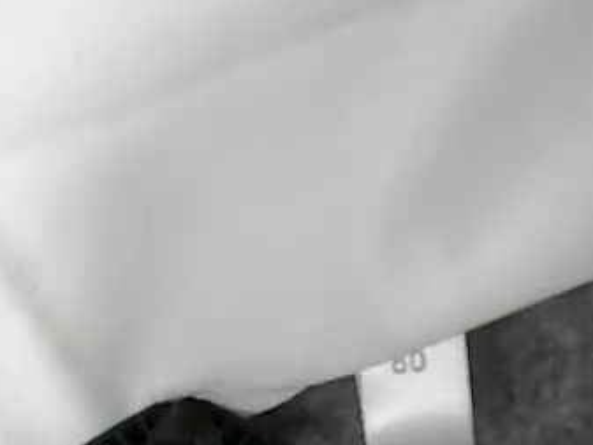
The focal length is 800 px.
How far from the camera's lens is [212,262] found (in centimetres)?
11.3

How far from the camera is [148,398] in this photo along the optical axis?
0.118 m

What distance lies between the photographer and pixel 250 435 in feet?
0.356

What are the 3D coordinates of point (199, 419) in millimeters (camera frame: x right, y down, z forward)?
(-14, 28, 111)

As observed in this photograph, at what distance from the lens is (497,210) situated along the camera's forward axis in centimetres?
11.4

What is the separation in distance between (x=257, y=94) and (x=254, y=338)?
3.5 cm

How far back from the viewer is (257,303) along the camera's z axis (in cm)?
11.5

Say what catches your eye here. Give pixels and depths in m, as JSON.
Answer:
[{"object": "label", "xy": [414, 396], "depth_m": 0.120}]

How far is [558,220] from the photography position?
0.374ft

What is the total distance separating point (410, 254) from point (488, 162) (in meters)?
0.016

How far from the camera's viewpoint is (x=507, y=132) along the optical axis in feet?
0.364

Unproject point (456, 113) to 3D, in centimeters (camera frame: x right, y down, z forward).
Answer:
(2.1, -1.4, 10.9)

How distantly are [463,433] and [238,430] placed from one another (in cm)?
3.5

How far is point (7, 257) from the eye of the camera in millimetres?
110
